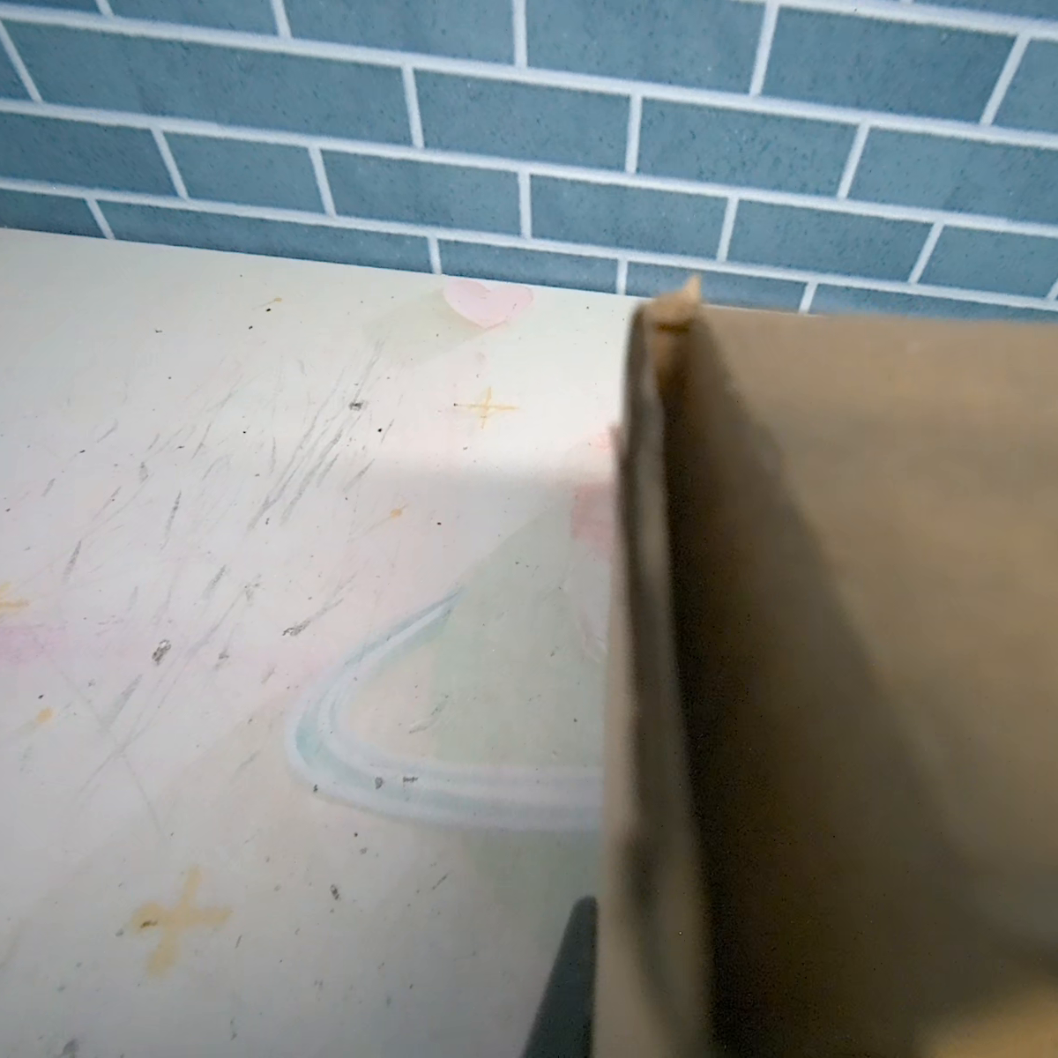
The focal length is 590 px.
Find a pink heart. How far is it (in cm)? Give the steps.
Pixel: (489, 302)
Endpoints: (445, 299), (524, 310)
Span in pixels = √((524 − 445)² + (310 − 299)²) = 80 px
True span ≈ 4.7 cm
Distance from the camera = focal length × true span / span in pixels = 590 × 4.7 / 80 = 34.7 cm
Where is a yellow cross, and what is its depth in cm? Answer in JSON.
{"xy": [154, 916], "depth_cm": 16.0}
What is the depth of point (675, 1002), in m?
0.076
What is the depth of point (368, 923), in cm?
16.2
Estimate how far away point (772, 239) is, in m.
0.377
